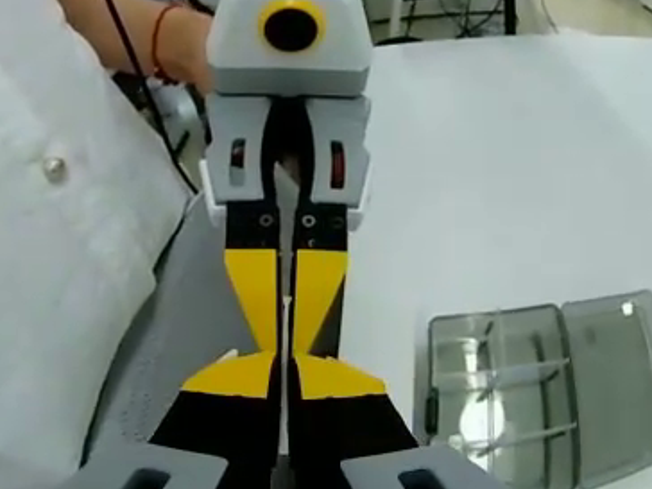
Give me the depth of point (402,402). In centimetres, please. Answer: approx. 30.8 centimetres
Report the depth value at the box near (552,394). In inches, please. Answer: approx. 10.5 inches
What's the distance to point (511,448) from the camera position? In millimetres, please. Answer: approx. 256 millimetres
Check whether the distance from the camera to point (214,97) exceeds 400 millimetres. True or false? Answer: false
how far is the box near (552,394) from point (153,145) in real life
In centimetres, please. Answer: approx. 38.7 centimetres
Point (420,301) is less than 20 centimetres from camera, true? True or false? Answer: false
